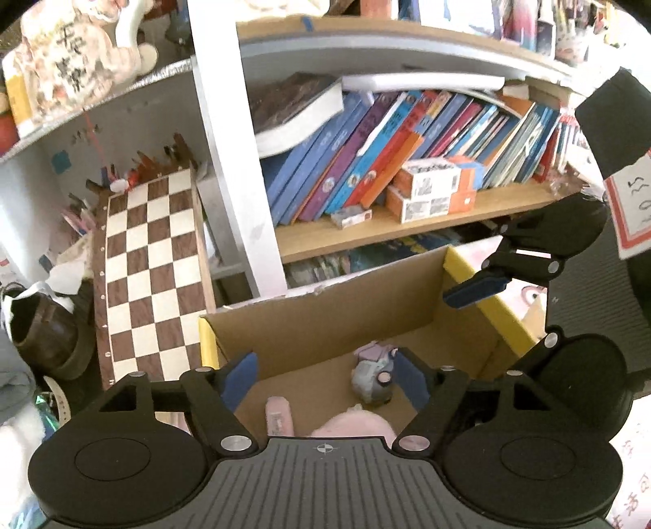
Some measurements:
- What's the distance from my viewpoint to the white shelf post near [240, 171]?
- About 0.285m.
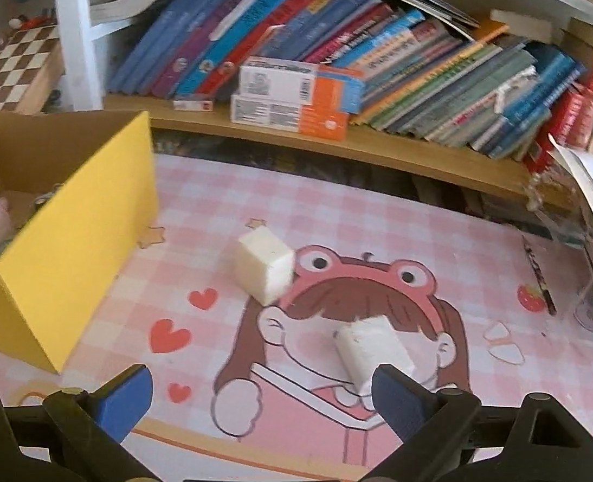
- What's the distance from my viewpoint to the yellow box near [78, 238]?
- About 0.265m.
